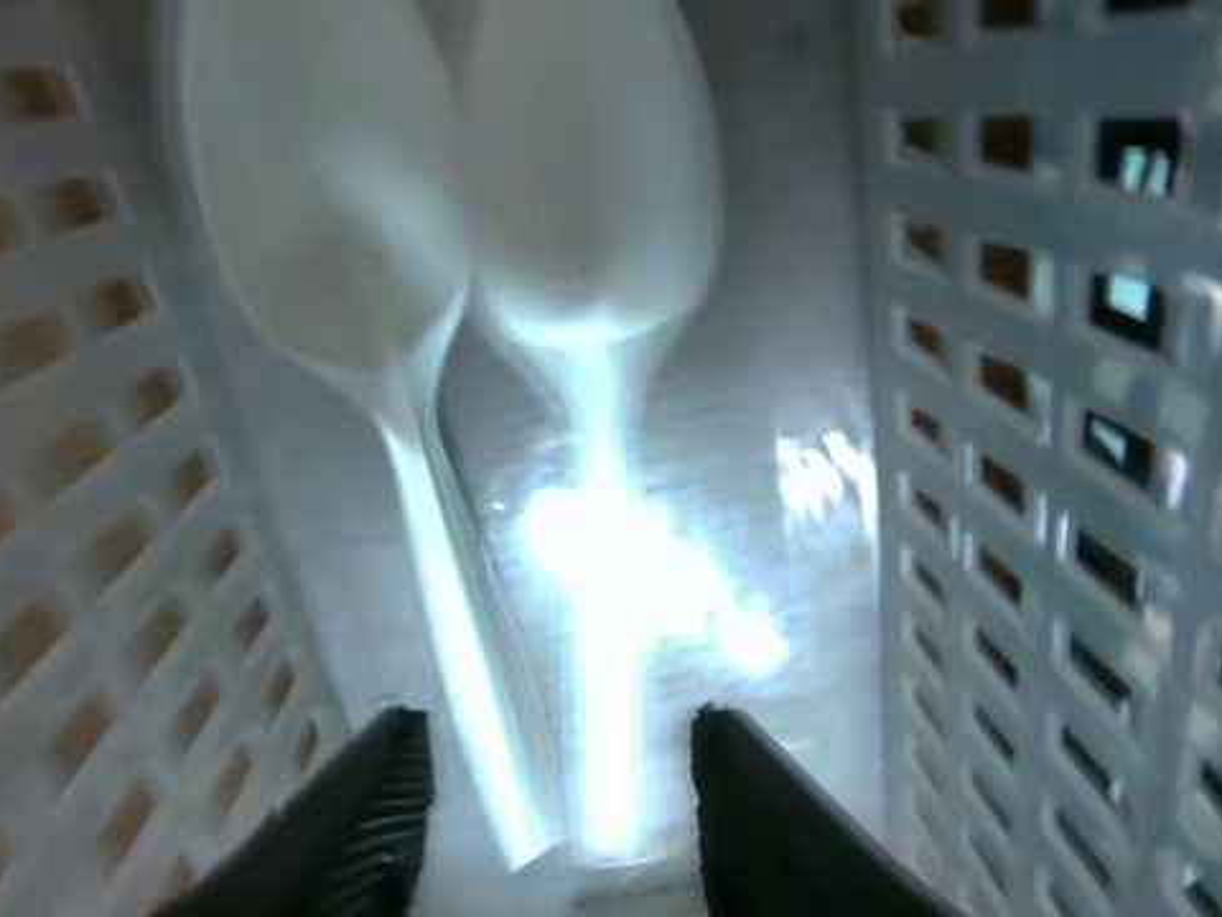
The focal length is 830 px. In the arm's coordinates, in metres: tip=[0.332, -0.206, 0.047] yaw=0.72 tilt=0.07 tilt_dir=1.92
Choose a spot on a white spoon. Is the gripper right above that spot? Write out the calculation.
White spoon: pixel (316, 113)
Spot straight below the gripper: (537, 535)
Gap right in the picture: about -0.030 m
Gap up in the picture: about 0.069 m
Picture right, in the arm's axes = (cos(yaw), sin(yaw)) = (cos(0.72), sin(0.72)) = (0.752, 0.659)
Picture up, in the arm's axes = (-sin(yaw), cos(yaw)) = (-0.659, 0.752)
Move = gap right * picture right + gap up * picture up = -0.030 * (0.752, 0.659) + 0.069 * (-0.659, 0.752) = (-0.068, 0.032) m
New position = tip + move = (0.332, -0.206) + (-0.068, 0.032) = (0.264, -0.174) m
Distance to move = sqrt((-0.068)^2 + 0.032^2) = 0.075 m
Lined up (within 0.02 m)? 0.075 >= 0.02, so no
